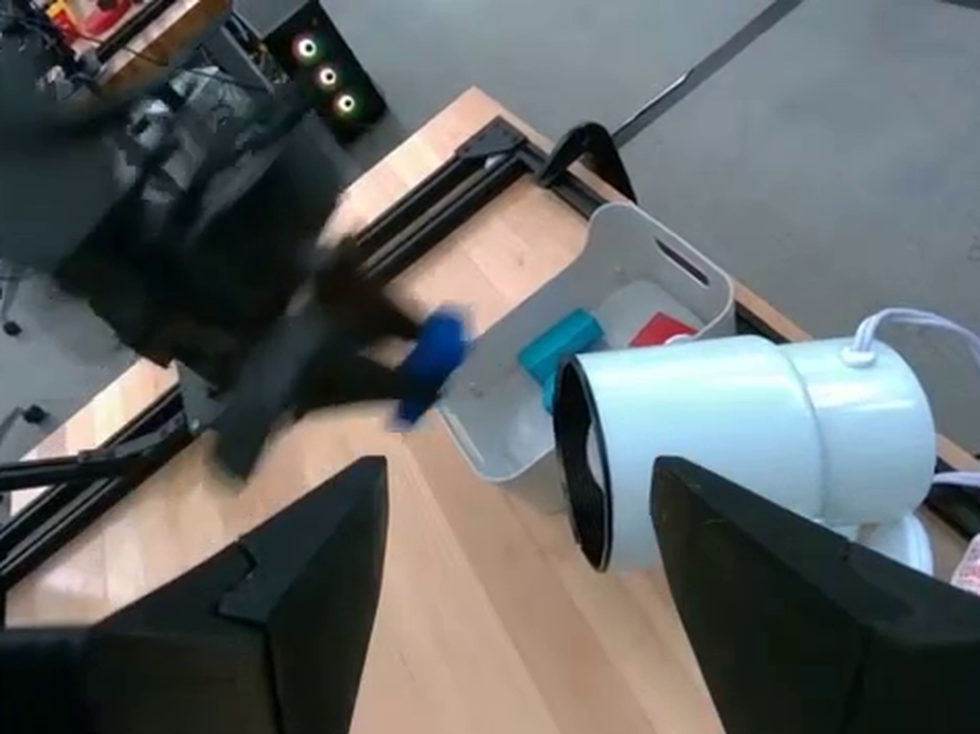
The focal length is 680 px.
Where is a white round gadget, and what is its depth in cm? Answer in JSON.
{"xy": [808, 425], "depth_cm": 28.5}
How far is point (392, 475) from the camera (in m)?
0.555
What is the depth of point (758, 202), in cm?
159.2
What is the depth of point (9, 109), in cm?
21.7
